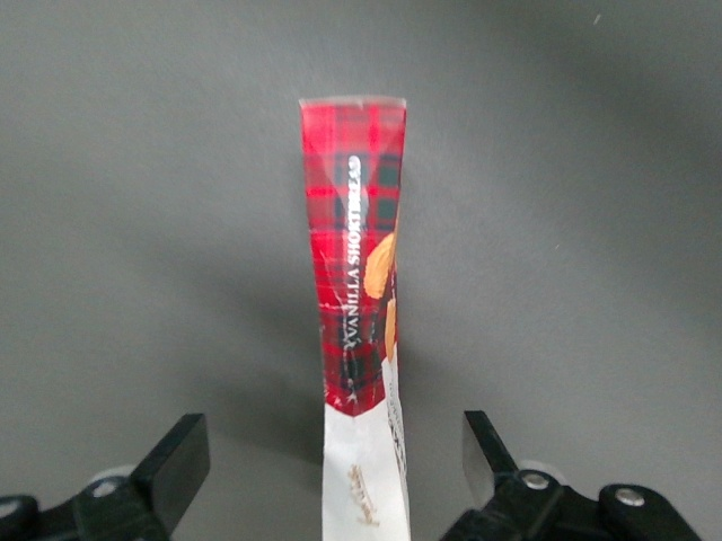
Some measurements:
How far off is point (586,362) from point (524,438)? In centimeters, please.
6.6 centimeters
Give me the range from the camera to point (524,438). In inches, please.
11.6 inches
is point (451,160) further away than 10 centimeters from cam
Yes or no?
Yes
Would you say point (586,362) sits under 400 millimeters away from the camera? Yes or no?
Yes
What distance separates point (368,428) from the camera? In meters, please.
0.180 meters
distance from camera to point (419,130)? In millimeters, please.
268 millimeters
